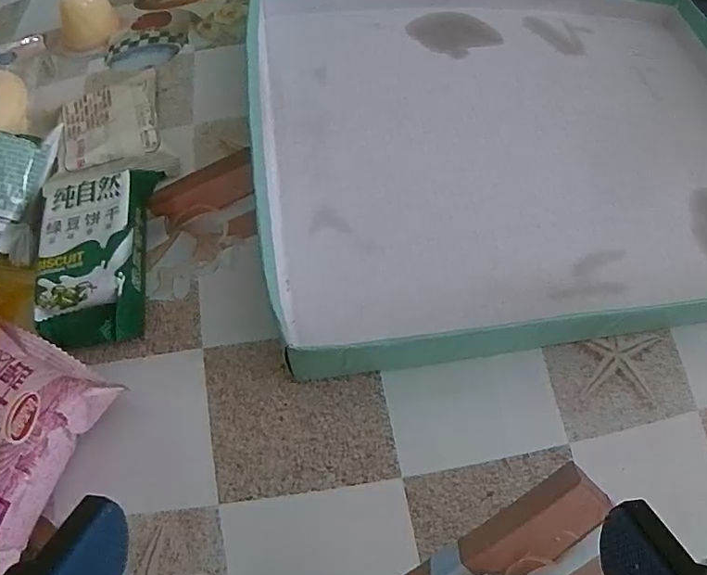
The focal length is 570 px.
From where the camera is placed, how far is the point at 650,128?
278mm

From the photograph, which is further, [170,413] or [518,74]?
[518,74]

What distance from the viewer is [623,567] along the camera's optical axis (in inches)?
3.39

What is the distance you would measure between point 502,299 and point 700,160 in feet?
0.518

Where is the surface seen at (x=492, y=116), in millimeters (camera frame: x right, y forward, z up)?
(70, 274, 87)

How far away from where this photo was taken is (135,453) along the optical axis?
0.194 metres

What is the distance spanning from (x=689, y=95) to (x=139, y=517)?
36.8 centimetres

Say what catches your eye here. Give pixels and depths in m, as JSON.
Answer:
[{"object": "pink packet", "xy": [10, 450], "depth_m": 0.158}, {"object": "shallow teal-rimmed tray", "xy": [562, 329], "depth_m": 0.207}, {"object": "green biscuit packet", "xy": [91, 259], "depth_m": 0.203}]

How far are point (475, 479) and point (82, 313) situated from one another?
15.9cm

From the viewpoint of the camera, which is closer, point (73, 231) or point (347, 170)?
point (73, 231)

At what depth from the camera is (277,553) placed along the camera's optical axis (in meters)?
0.179

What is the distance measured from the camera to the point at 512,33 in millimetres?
309

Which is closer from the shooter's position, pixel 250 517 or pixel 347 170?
pixel 250 517

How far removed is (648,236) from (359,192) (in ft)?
0.448

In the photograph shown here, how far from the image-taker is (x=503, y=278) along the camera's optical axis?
23.0 cm

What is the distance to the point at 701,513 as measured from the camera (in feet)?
0.600

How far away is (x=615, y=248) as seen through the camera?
0.239m

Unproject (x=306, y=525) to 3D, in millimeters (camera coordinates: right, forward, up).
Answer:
(-16, 184, -81)
